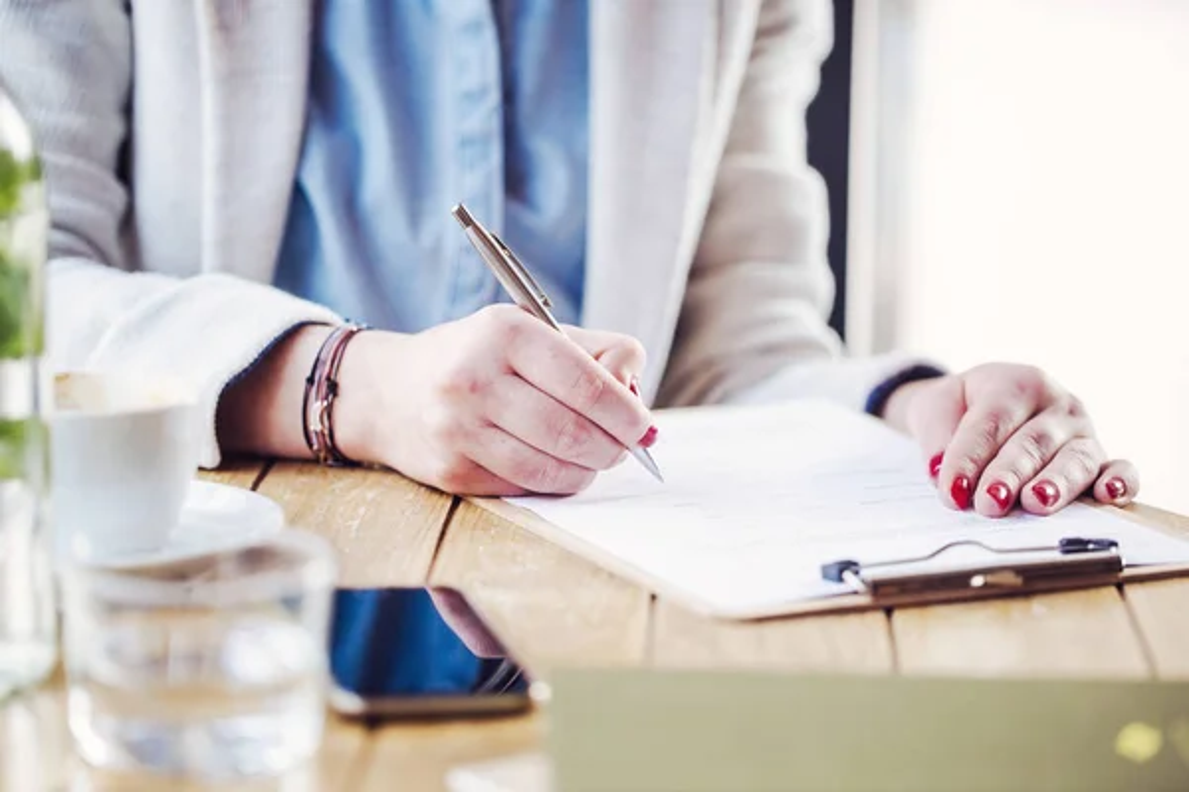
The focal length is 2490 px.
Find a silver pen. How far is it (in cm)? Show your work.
Pixel: (524, 294)
Opposite edges: (458, 204), (662, 482)
Apparent span = sqrt((662 - 458)^2 + (482 - 204)^2) = 345 px
True span ≈ 14.1 cm
Depth = focal length * true span / apparent span = 2490 * 14.1 / 345 = 101.8 cm
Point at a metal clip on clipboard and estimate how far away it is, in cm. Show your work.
Pixel: (985, 577)
Opposite edges: (823, 577), (1120, 561)
Apparent span = sqrt((1120 - 823)^2 + (577 - 561)^2) = 297 px
True span ≈ 10.2 cm
Depth = focal length * true span / apparent span = 2490 * 10.2 / 297 = 85.5 cm
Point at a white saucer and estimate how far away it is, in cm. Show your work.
Pixel: (211, 525)
Opposite edges: (98, 563), (274, 501)
Apparent span = sqrt((274 - 98)^2 + (563 - 501)^2) = 187 px
True span ≈ 6.7 cm
Depth = focal length * true span / apparent span = 2490 * 6.7 / 187 = 89.2 cm
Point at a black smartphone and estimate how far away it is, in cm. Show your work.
Pixel: (419, 656)
Opposite edges: (331, 636), (530, 682)
Apparent span = sqrt((530 - 331)^2 + (682 - 636)^2) = 204 px
True span ≈ 6.2 cm
Depth = focal length * true span / apparent span = 2490 * 6.2 / 204 = 75.7 cm
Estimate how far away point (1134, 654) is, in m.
0.803
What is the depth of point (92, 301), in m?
1.129
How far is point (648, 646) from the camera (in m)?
0.795
